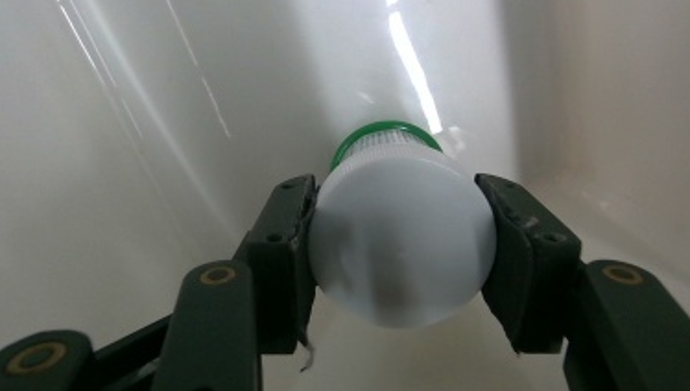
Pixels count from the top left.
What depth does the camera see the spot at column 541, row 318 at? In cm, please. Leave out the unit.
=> 7
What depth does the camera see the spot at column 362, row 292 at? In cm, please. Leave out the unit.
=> 9
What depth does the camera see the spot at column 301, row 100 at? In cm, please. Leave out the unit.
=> 14
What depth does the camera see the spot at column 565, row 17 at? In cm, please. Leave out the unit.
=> 13
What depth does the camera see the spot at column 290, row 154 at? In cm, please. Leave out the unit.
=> 15
